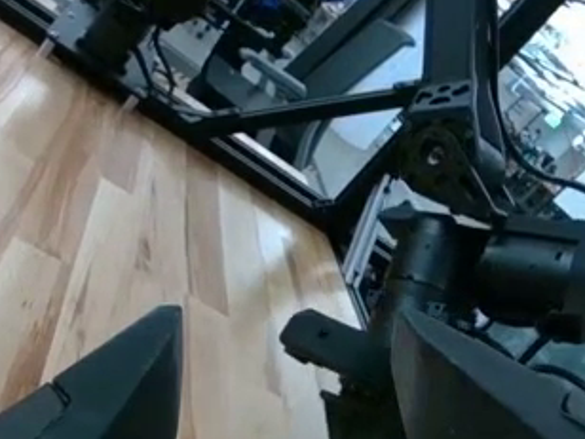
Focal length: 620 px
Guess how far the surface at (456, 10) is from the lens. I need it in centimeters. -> 45.2 cm.
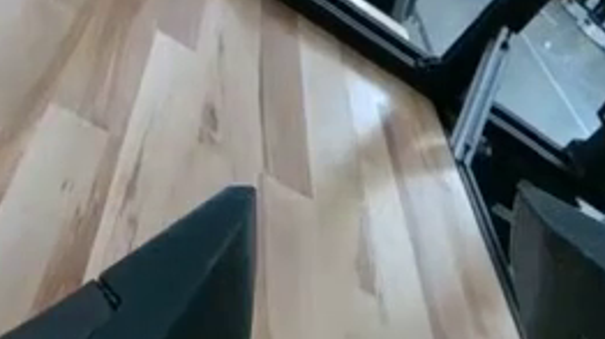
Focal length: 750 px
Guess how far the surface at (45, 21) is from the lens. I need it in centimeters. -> 45.5 cm.
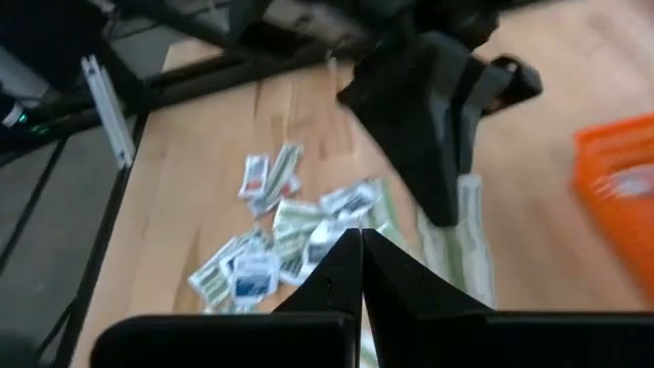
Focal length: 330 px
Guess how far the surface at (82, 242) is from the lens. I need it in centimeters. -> 41.1 cm.
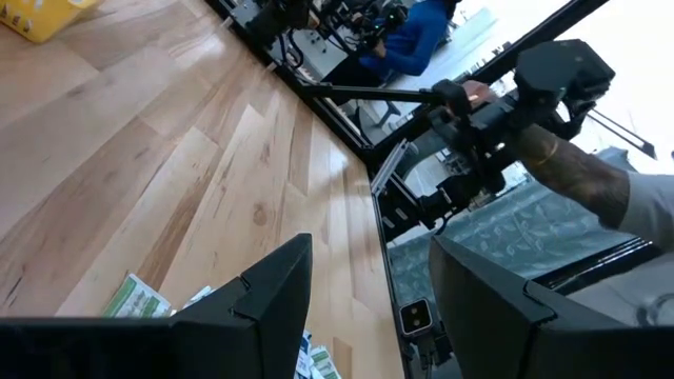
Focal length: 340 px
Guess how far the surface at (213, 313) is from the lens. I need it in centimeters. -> 5.9 cm.
